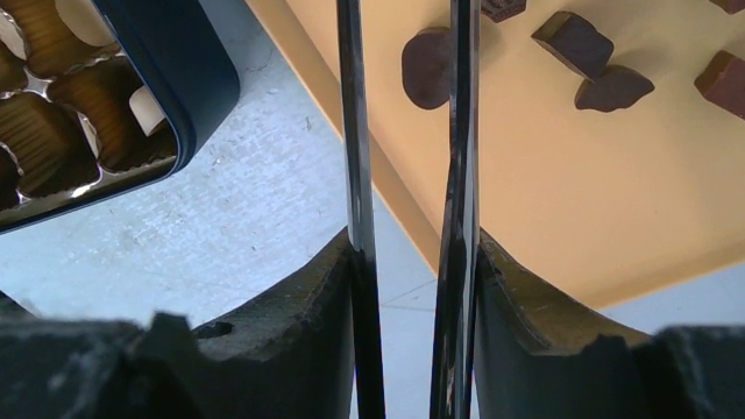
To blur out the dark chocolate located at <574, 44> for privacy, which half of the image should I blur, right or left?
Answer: right
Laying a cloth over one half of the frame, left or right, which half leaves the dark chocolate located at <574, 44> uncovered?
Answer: left
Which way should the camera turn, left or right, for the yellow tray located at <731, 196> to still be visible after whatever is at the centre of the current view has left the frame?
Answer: right
